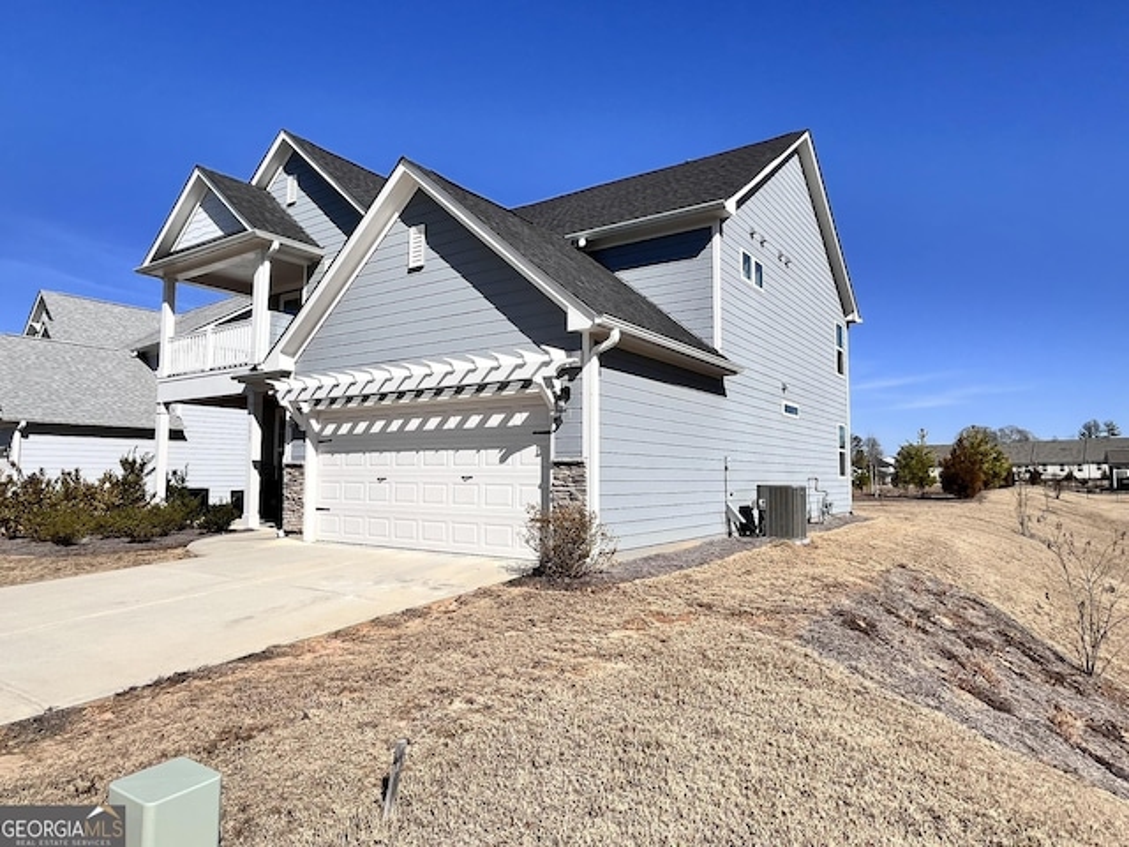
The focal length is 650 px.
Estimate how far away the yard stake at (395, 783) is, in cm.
313.7
